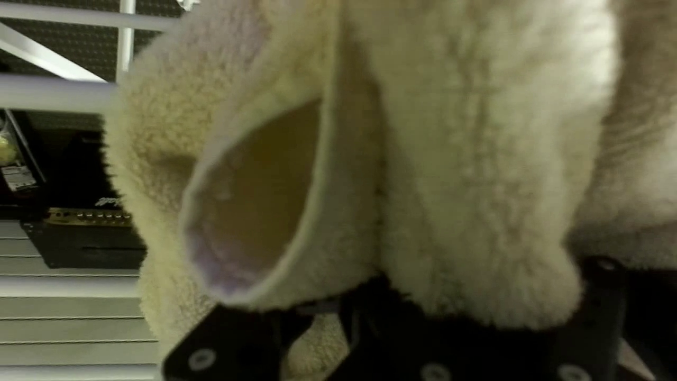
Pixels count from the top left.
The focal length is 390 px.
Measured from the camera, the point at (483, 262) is 3.1 inches away.
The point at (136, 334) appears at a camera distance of 45.1 inches.
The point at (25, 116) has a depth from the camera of 48.5 inches.
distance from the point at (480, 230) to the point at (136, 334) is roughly 51.5 inches
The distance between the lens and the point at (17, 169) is 50.9 inches.
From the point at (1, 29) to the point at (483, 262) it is 14.5 inches.
